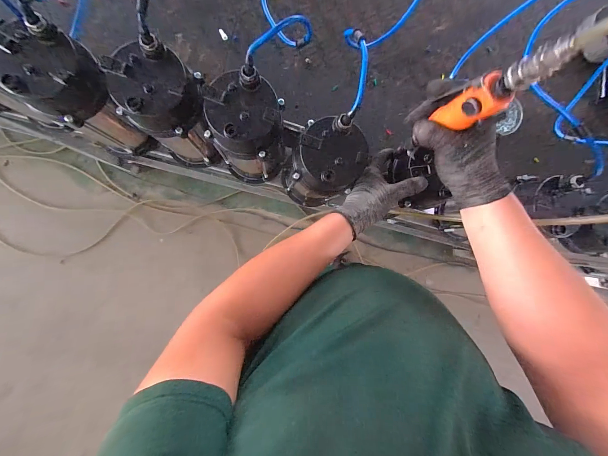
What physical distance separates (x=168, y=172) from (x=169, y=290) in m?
0.615

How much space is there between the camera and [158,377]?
25.2 cm

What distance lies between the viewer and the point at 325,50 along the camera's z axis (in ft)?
2.188

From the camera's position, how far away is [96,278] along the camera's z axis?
1263 millimetres

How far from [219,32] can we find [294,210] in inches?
34.60

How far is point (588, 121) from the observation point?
851 millimetres

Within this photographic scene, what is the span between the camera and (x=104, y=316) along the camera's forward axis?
4.315 feet

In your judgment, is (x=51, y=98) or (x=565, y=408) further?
(x=51, y=98)

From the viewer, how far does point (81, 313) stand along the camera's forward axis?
4.144 ft

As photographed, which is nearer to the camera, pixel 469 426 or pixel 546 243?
pixel 469 426

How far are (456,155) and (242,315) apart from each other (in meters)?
0.327

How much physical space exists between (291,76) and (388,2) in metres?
0.323

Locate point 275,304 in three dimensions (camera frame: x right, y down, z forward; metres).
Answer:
(-0.037, 0.100, 0.350)

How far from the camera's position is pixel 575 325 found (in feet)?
0.929

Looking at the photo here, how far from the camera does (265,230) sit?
4.814ft

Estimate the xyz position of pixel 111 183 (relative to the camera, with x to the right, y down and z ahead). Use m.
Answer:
(-0.997, -0.229, 1.375)

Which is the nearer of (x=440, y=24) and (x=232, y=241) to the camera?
(x=440, y=24)

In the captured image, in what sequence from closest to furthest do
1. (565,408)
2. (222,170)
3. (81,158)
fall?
(565,408) < (222,170) < (81,158)

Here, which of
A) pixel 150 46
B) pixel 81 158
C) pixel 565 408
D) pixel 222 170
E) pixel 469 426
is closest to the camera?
pixel 469 426

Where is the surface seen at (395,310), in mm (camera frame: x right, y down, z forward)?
(108, 97, 311)

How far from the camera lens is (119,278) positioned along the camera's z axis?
1315 millimetres

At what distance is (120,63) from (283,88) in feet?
1.317

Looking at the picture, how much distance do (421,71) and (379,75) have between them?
0.378ft
